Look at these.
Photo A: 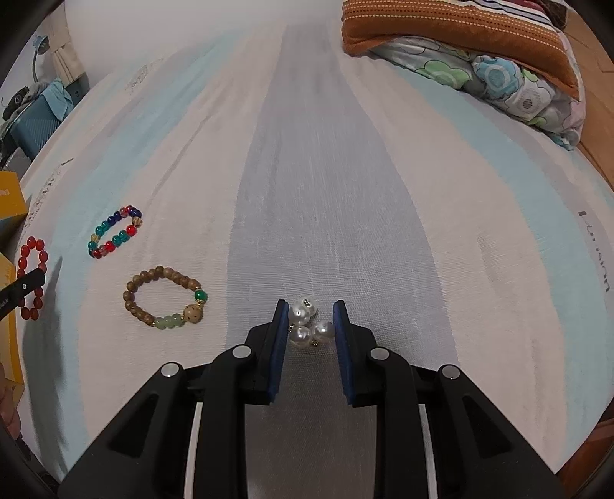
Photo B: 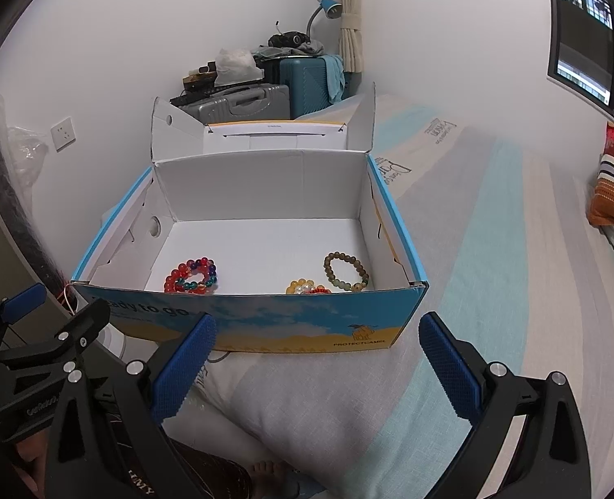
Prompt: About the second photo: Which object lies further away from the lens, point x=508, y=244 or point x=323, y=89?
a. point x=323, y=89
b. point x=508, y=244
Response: a

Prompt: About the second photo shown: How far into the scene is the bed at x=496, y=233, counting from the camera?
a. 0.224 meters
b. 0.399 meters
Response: b

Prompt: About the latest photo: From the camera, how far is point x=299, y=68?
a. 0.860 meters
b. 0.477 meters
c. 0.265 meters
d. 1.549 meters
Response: a

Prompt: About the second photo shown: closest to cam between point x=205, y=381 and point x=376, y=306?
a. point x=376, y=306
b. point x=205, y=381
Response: a

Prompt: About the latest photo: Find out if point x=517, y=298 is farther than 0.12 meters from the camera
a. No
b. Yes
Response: b

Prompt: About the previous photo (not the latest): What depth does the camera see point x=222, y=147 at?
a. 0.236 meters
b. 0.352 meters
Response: a

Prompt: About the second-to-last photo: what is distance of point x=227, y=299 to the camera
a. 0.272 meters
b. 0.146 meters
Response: b

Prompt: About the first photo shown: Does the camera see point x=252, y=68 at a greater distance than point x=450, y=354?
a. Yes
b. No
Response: a

